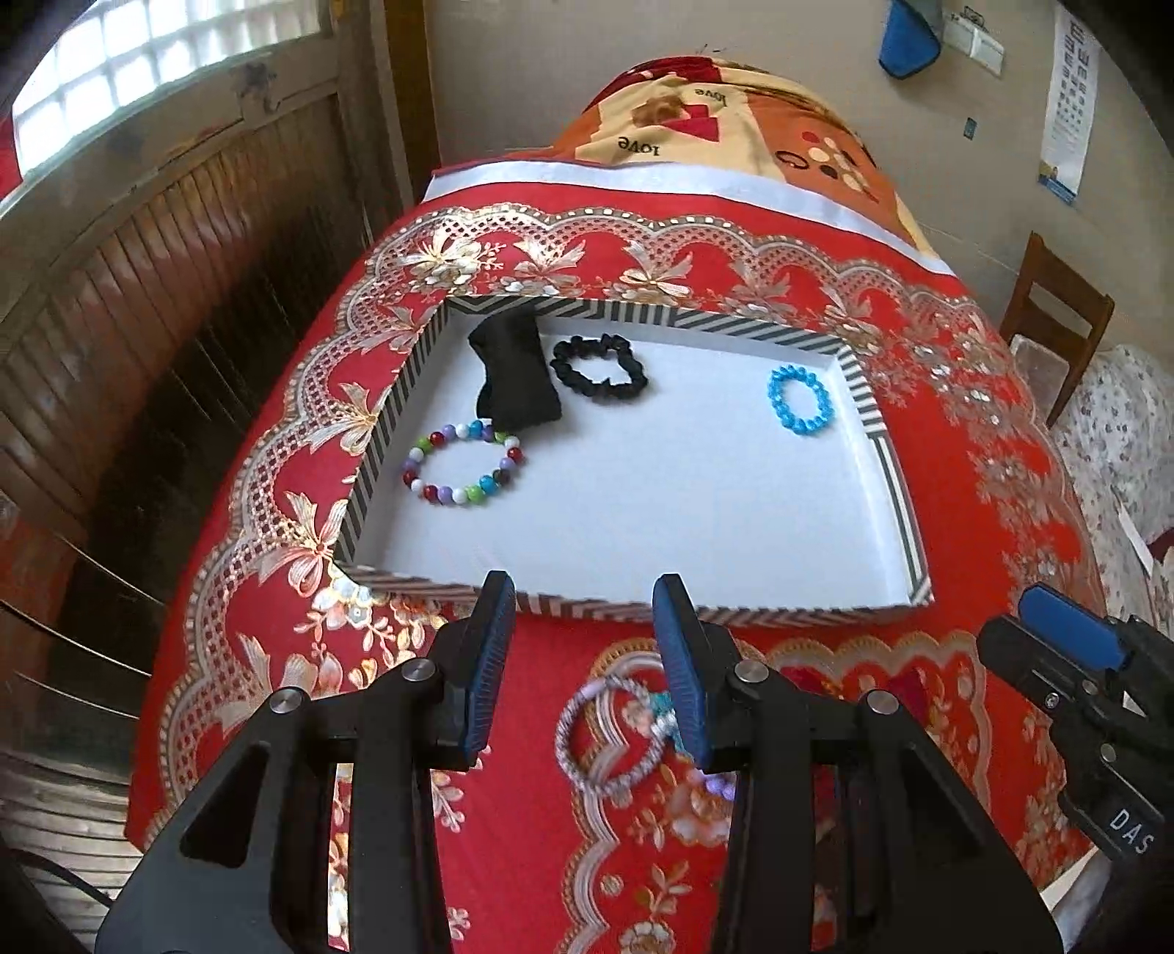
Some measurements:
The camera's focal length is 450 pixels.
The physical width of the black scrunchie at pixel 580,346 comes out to 6.6 centimetres.
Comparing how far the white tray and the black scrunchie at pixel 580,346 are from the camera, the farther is the black scrunchie.
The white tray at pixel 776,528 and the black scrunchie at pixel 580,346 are 19.0 centimetres apart.
